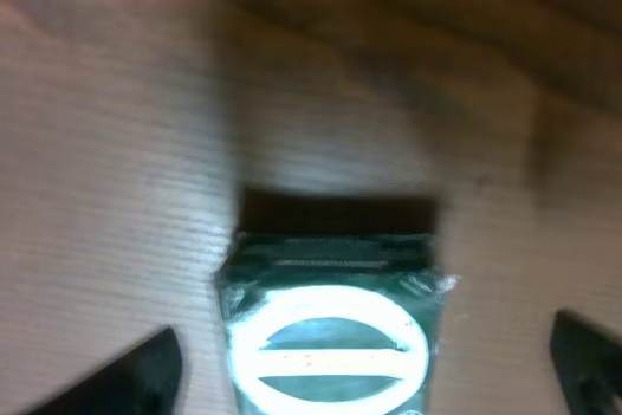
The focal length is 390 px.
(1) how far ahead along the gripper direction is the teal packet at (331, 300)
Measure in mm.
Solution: It's 10 millimetres.
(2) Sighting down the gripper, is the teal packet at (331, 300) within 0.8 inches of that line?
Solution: Yes.
